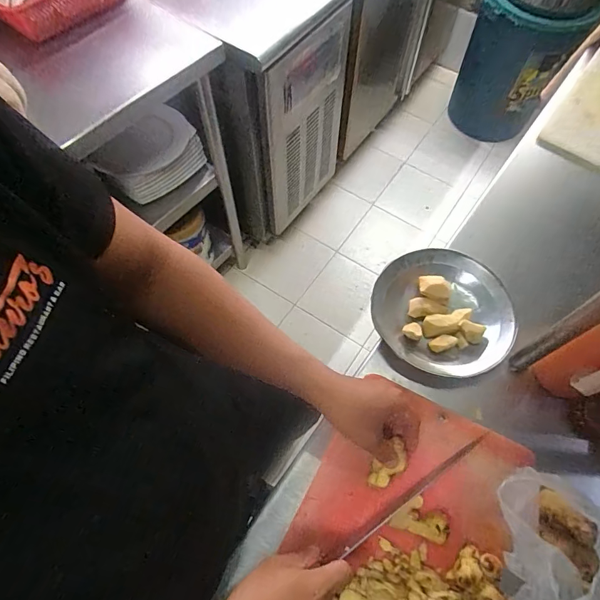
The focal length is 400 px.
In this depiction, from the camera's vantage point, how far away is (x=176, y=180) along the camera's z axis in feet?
3.794

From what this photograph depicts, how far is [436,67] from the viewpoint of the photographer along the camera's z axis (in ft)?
6.267

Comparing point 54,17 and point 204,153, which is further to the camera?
point 204,153

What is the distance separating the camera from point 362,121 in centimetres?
166.1

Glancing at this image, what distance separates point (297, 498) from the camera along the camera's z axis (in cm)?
46.7

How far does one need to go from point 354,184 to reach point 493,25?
2.378 feet

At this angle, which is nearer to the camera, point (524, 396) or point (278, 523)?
point (278, 523)

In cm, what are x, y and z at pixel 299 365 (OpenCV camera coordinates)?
(0.0, 6.8, 40.7)

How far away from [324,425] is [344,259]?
1110 millimetres

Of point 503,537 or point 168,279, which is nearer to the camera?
point 168,279

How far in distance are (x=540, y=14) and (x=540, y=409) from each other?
150.3cm

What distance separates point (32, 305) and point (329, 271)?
1.348m

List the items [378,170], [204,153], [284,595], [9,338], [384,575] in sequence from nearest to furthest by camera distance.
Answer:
[9,338] → [284,595] → [384,575] → [204,153] → [378,170]

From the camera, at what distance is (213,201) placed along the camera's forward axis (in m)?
1.204

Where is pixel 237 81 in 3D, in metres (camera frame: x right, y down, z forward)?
(-0.143, -0.506, 0.974)

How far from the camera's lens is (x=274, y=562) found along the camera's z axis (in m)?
0.359

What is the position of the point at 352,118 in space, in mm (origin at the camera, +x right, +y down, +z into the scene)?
(217, -739, 1678)

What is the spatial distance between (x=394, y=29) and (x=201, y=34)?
87.7 cm

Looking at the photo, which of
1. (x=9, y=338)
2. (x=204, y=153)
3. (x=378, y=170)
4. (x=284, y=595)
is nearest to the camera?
(x=9, y=338)

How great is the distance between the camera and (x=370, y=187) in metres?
1.692

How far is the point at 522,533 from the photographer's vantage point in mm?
390

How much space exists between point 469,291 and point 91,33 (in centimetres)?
89.4

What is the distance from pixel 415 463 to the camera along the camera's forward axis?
47.4 cm
